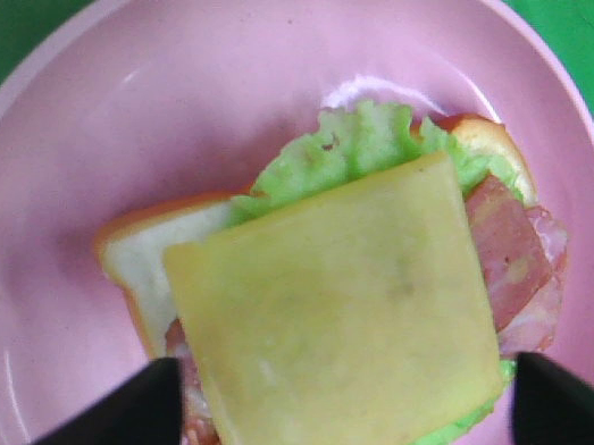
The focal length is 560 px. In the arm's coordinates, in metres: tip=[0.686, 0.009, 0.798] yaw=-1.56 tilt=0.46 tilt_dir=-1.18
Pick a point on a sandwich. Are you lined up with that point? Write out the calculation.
Sandwich: pixel (346, 305)
Going straight down, the gripper lands at: (304, 354)
Offset right in the picture ≈ 0.012 m
Offset up in the picture ≈ 0.011 m
Picture right, in the arm's axes = (cos(yaw), sin(yaw)) = (cos(-1.56), sin(-1.56)) = (0.011, -1.000)
Picture up, in the arm's axes = (-sin(yaw), cos(yaw)) = (1.000, 0.011)
Move = offset right * picture right + offset up * picture up = 0.012 * (0.011, -1.000) + 0.011 * (1.000, 0.011) = (0.011, -0.012) m
Goal = tip + move = (0.686, 0.009) + (0.011, -0.012) = (0.697, -0.003) m
Length of the move = sqrt(0.011^2 + (-0.012)^2) = 0.016 m
Lined up (within 0.02 m)? 0.016 < 0.02, so yes
